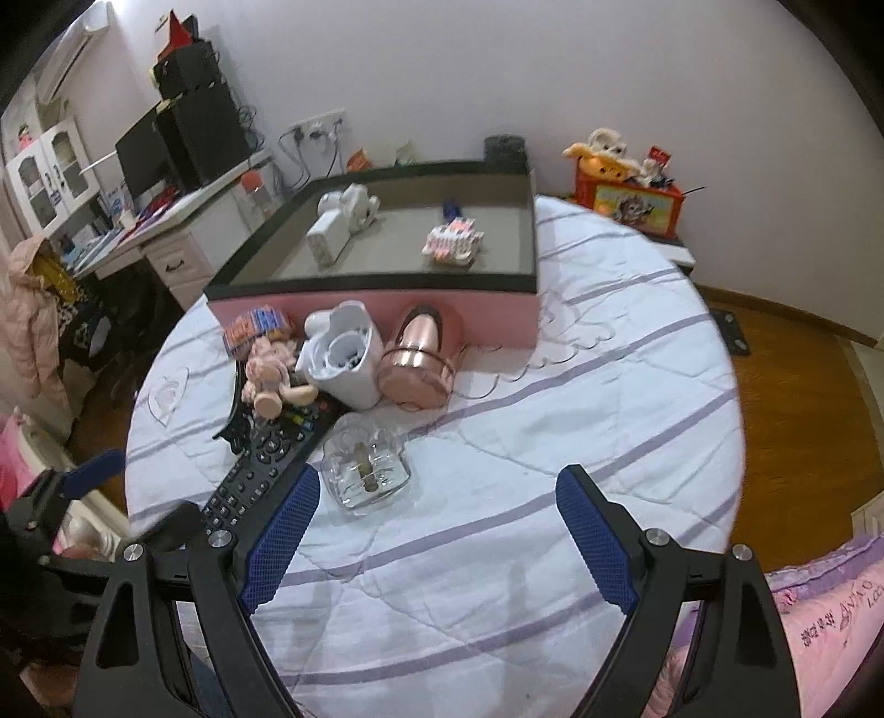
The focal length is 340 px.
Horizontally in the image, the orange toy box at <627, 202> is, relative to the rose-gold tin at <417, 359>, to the right.
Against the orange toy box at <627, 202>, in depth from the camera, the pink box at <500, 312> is closer.
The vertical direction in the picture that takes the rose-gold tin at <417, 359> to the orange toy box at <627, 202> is up.
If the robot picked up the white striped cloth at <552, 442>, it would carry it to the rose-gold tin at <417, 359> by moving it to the left in the frame.
